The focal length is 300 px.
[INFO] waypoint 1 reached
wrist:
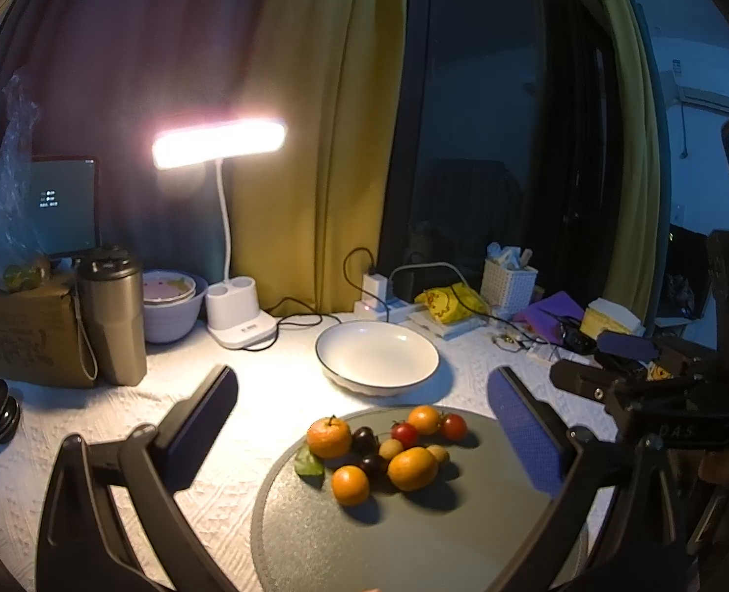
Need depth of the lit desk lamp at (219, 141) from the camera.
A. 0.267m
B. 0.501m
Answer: A. 0.267m
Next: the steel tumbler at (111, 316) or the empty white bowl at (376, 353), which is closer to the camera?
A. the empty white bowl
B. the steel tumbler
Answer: B. the steel tumbler
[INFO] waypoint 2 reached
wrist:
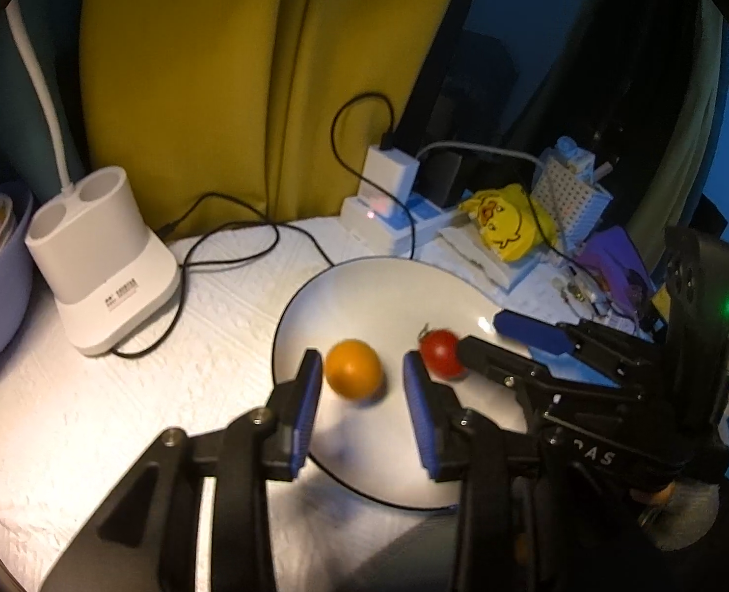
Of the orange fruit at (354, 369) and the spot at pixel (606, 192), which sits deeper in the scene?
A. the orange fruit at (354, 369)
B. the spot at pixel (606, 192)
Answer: B. the spot at pixel (606, 192)
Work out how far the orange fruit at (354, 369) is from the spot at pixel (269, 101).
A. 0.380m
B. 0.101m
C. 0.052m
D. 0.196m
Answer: D. 0.196m
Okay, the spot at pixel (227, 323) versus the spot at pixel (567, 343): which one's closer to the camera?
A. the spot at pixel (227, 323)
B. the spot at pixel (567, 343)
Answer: B. the spot at pixel (567, 343)
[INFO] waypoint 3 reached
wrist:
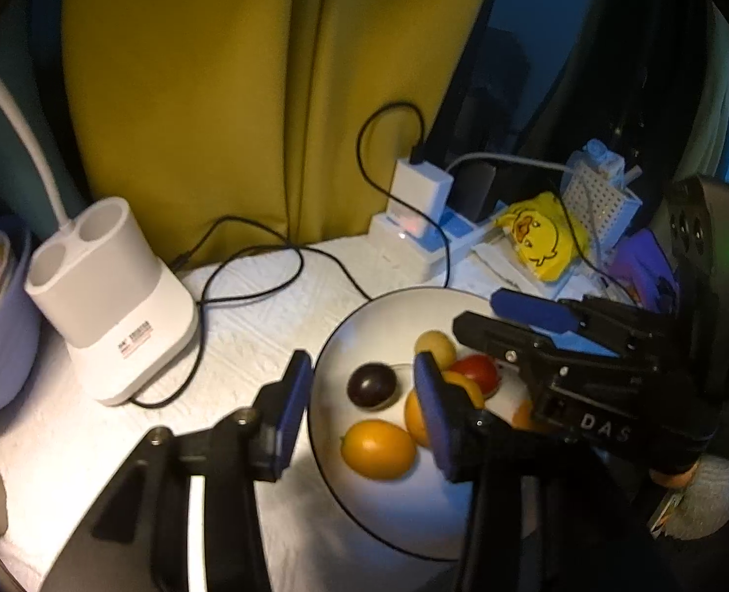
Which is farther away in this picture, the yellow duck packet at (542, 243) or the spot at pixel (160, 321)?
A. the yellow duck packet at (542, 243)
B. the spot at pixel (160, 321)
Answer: A. the yellow duck packet at (542, 243)
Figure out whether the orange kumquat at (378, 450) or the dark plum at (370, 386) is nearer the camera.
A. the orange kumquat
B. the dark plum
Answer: A. the orange kumquat
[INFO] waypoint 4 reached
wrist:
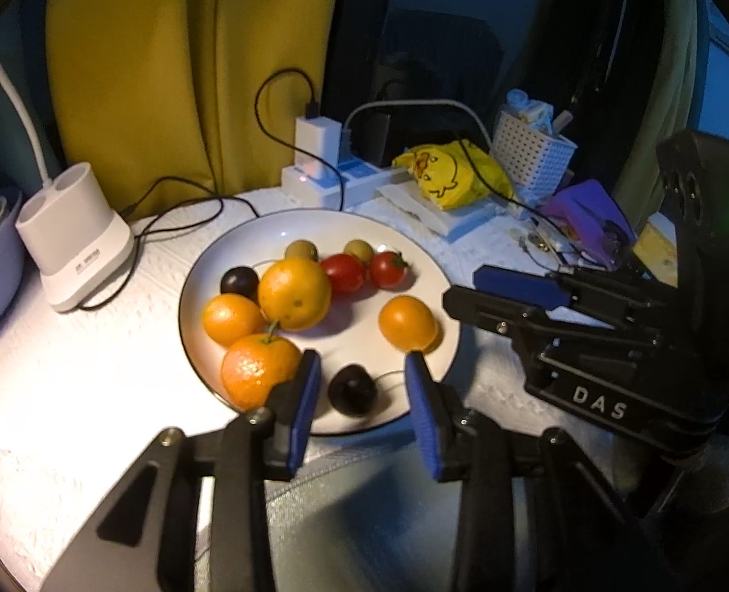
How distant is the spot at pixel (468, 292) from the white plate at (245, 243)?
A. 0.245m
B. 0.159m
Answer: B. 0.159m
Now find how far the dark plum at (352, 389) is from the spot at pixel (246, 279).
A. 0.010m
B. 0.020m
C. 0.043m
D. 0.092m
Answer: D. 0.092m
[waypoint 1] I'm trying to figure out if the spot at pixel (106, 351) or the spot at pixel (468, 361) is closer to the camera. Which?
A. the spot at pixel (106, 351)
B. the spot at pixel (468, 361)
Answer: A. the spot at pixel (106, 351)
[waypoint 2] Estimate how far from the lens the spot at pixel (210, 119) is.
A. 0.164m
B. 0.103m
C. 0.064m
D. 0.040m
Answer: A. 0.164m
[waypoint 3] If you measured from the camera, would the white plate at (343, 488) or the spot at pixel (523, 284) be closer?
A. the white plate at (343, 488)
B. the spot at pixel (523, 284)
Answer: A. the white plate at (343, 488)
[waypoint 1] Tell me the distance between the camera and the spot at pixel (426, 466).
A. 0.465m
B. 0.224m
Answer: B. 0.224m
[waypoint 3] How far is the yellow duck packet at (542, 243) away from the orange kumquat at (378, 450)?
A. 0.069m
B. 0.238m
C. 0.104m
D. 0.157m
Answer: B. 0.238m
